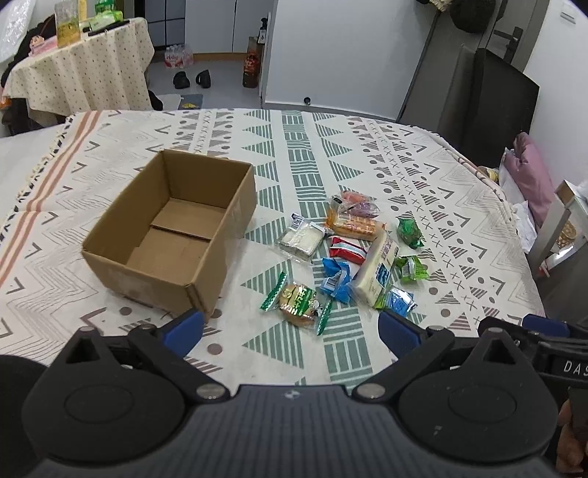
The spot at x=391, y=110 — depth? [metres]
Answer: 1.612 metres
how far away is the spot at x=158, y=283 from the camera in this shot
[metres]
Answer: 0.234 metres
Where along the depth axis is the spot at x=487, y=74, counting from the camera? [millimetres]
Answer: 537 millimetres
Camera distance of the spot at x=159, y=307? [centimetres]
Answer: 28.7 centimetres
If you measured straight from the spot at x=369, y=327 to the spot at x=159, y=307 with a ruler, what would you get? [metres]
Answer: 0.264 metres
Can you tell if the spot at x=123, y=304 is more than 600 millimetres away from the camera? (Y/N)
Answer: N
